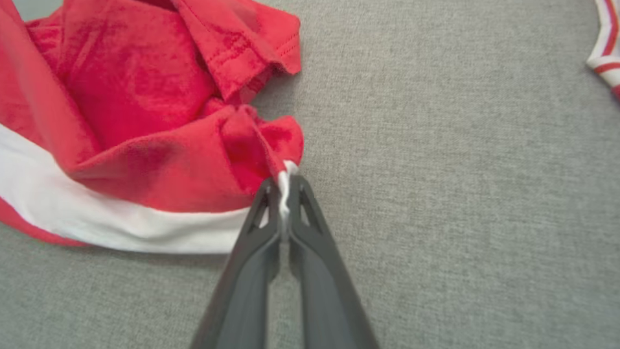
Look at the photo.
From the camera's point of view, which is nearer: the spot at 552,32 or the spot at 387,246? Answer: The spot at 387,246.
At what distance from the camera does the spot at 506,116 appear? In inches, please. Answer: Approx. 6.1 inches.
What's the range from the camera to the spot at 107,40? In inches, please. Answer: Approx. 5.1 inches.
Could you work out the distance between the spot at 107,40 and the spot at 552,32? In inches, please. Answer: Approx. 9.0 inches.
What's the 3D distance the spot at 506,116 to the spot at 387,246? In inches, please. Answer: Approx. 3.3 inches.
I want to know how far the spot at 519,189 is from the camera. In inches, please. Answer: Approx. 5.4 inches.
Please tell me the depth of the spot at 118,199 as seen from the camera. In inches, please. Answer: Approx. 5.3 inches.
Any idea how far the spot at 197,222 is from the spot at 519,189? In inches, please. Answer: Approx. 5.1 inches.
